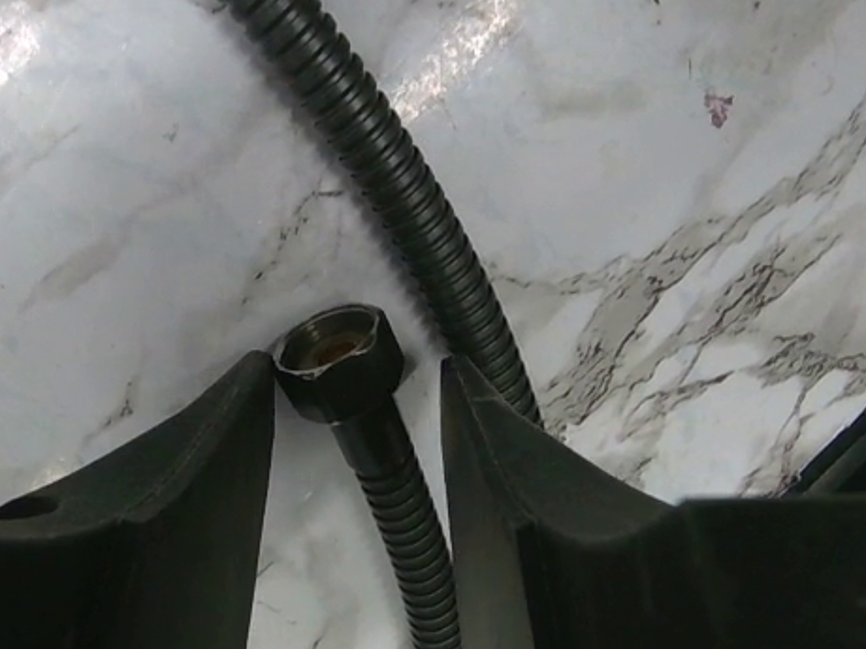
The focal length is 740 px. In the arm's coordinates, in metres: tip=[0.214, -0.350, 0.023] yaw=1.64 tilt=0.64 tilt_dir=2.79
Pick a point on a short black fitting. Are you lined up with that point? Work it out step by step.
Short black fitting: at (339, 364)
Where the gripper would land if it went straight down: (357, 367)
Error right in the image ~ -0.005 m
Error up in the image ~ 0.004 m
Image right, in the arm's axes = (cos(yaw), sin(yaw)) = (cos(1.64), sin(1.64)) = (-0.069, 0.998)
Image up, in the arm's axes = (-sin(yaw), cos(yaw)) = (-0.998, -0.069)
Move = error right * image right + error up * image up = -0.005 * (-0.069, 0.998) + 0.004 * (-0.998, -0.069) = (-0.004, -0.005) m
Goal = tip + move = (0.214, -0.350) + (-0.004, -0.005) = (0.210, -0.355) m
Distance to move = sqrt((-0.004)**2 + (-0.005)**2) = 0.006 m
Lined up (within 0.02 m)? 0.006 < 0.02, so yes
